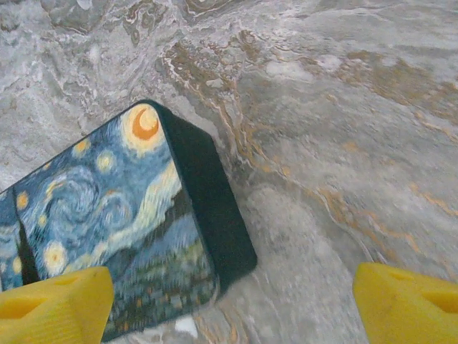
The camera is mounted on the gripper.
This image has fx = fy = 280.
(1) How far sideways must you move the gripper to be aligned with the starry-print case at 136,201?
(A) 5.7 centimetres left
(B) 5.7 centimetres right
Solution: (A) 5.7 centimetres left
